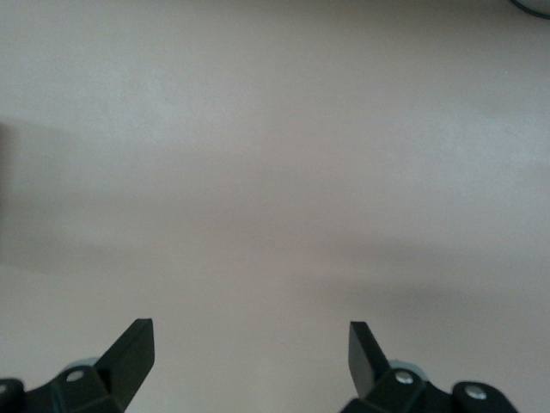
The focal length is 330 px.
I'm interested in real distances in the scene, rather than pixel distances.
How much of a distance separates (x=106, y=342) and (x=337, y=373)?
0.42 m

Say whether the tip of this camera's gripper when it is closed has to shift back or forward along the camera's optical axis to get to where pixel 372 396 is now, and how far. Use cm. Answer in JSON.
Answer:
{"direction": "back", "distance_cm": 6.7}

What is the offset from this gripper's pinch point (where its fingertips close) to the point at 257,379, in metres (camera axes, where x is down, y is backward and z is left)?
(0.253, -0.441, 0.025)

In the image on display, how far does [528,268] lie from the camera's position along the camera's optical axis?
571 mm

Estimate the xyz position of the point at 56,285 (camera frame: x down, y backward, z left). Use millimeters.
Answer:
(137, -585, 392)

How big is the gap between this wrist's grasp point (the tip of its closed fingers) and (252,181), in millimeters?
407

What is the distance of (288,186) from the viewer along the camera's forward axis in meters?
0.56

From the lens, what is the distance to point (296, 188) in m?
0.56

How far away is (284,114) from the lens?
0.54m

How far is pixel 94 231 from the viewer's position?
0.57 meters

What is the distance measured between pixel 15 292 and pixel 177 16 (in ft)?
1.82

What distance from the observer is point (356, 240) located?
1.863 ft

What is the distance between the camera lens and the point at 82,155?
55.4 centimetres

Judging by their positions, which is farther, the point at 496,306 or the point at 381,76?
the point at 496,306

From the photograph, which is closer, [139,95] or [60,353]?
[139,95]

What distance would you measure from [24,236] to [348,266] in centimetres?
56.6

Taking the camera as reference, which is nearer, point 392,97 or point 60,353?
point 392,97

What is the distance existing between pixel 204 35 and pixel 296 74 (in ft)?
0.52

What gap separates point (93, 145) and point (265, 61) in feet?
1.04

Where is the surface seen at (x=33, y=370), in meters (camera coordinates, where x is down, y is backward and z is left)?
(0.299, -0.608, 0.450)

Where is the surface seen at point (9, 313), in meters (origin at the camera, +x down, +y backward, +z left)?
(0.190, -0.593, 0.483)

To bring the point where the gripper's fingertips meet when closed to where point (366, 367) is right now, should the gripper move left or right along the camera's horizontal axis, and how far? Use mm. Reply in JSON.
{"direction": "right", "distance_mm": 43}

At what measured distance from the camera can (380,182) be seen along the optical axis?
55.4 centimetres

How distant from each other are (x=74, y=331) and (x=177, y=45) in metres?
0.53

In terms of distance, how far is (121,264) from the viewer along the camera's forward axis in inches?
22.79
